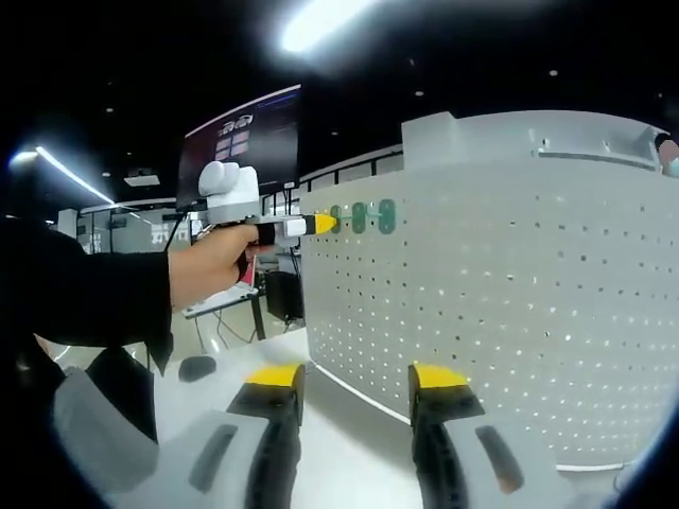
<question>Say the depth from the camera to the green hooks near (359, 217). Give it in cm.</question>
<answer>Its depth is about 31.7 cm.</answer>
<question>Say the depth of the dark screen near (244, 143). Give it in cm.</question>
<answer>Its depth is about 58.8 cm.</answer>
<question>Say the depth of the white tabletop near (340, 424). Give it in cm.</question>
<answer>Its depth is about 28.9 cm.</answer>
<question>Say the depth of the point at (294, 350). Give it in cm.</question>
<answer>Its depth is about 53.3 cm.</answer>
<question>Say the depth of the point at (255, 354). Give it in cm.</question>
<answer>Its depth is about 49.7 cm.</answer>
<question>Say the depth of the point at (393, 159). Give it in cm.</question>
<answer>Its depth is about 361.7 cm.</answer>
